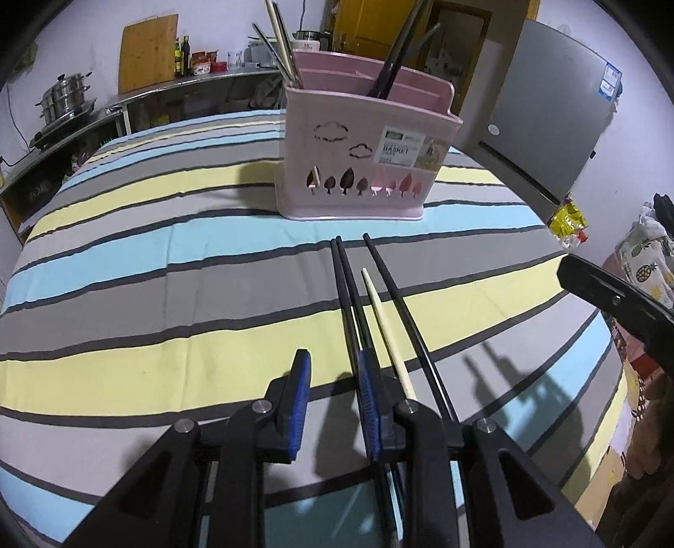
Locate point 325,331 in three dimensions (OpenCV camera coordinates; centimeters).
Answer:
(-0.5, 2.5, 15.5)

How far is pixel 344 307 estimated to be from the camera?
6.57 inches

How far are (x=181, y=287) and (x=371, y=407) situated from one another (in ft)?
0.466

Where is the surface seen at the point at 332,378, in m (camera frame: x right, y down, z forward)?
(0.000, 0.049, 0.138)

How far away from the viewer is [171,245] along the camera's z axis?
17.2 centimetres

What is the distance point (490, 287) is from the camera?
203 millimetres

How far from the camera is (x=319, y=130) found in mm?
156

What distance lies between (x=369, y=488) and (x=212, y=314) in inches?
5.30

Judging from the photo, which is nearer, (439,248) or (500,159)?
(439,248)

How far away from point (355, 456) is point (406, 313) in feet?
0.322

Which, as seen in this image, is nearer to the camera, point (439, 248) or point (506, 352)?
point (506, 352)

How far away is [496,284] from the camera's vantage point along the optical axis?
0.207 m

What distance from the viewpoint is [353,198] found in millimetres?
212

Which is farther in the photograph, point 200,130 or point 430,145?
point 200,130

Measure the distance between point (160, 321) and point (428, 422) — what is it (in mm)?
156

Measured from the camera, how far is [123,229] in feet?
0.569

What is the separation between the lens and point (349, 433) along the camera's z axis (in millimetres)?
121
